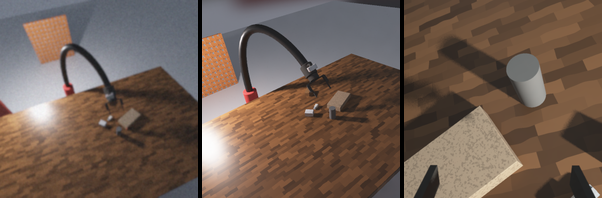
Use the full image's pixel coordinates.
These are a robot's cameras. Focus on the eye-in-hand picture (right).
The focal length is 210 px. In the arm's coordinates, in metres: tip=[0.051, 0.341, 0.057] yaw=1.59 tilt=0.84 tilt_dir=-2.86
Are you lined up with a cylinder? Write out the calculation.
Cylinder: at (527, 79)
Spot straight below the gripper: (529, 184)
Error right in the image: about 0.013 m
Error up in the image: about 0.089 m
Image right, in the arm's axes = (cos(yaw), sin(yaw)) = (cos(1.59), sin(1.59)) = (-0.019, 1.000)
Image up, in the arm's axes = (-sin(yaw), cos(yaw)) = (-1.000, -0.019)
Move = error right * image right + error up * image up = 0.013 * (-0.019, 1.000) + 0.089 * (-1.000, -0.019) = (-0.089, 0.011) m
Goal = tip + move = (0.051, 0.341) + (-0.089, 0.011) = (-0.038, 0.352) m
Length of the move = sqrt((-0.089)^2 + 0.011^2) = 0.090 m
Lined up (within 0.02 m)? 0.090 >= 0.02, so no
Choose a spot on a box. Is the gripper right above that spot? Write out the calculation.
Box: at (458, 161)
Spot straight below the gripper: (529, 184)
Error right in the image: about -0.070 m
Error up in the image: about 0.021 m
Image right, in the arm's axes = (cos(yaw), sin(yaw)) = (cos(1.59), sin(1.59)) = (-0.019, 1.000)
Image up, in the arm's axes = (-sin(yaw), cos(yaw)) = (-1.000, -0.019)
Move = error right * image right + error up * image up = -0.070 * (-0.019, 1.000) + 0.021 * (-1.000, -0.019) = (-0.020, -0.070) m
Goal = tip + move = (0.051, 0.341) + (-0.020, -0.070) = (0.031, 0.271) m
Length of the move = sqrt((-0.020)^2 + (-0.070)^2) = 0.073 m
Lined up (within 0.02 m)? 0.073 >= 0.02, so no
